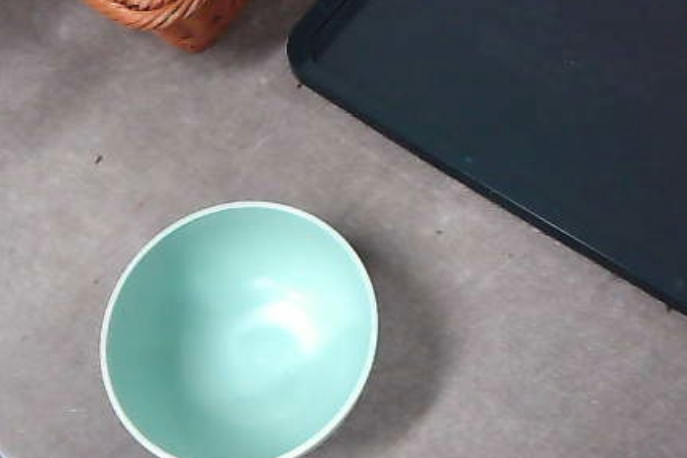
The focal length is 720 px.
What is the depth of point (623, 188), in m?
0.331
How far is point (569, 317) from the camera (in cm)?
32.0
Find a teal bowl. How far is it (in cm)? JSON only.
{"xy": [241, 337], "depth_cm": 35.1}
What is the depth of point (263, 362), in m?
0.344
